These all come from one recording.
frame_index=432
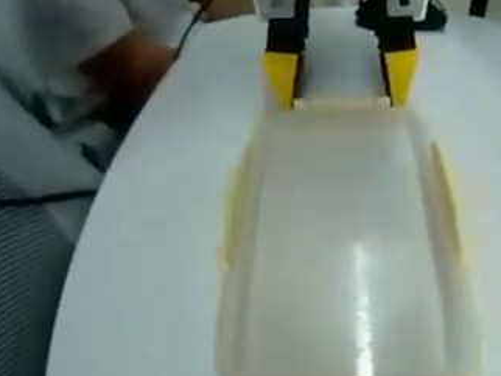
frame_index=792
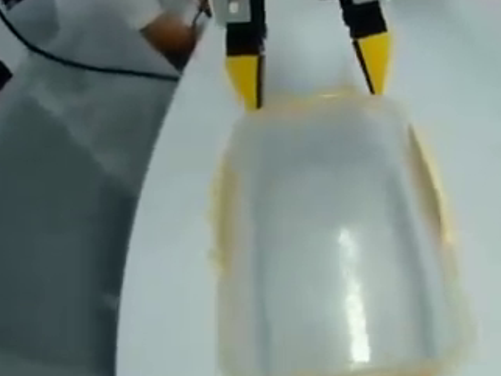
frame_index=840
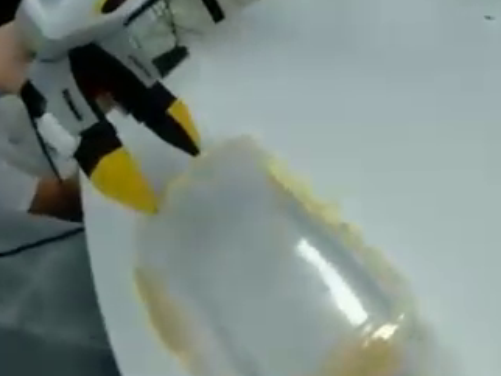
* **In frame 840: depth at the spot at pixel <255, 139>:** 13.5 inches.
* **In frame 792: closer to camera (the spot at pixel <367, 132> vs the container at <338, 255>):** The container at <338, 255>.
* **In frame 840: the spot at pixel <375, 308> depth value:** 7.3 inches.
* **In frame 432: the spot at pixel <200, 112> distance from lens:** 10.2 inches.
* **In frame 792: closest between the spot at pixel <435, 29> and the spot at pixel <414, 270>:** The spot at pixel <414, 270>.
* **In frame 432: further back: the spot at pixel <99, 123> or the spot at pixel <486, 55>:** The spot at pixel <99, 123>.
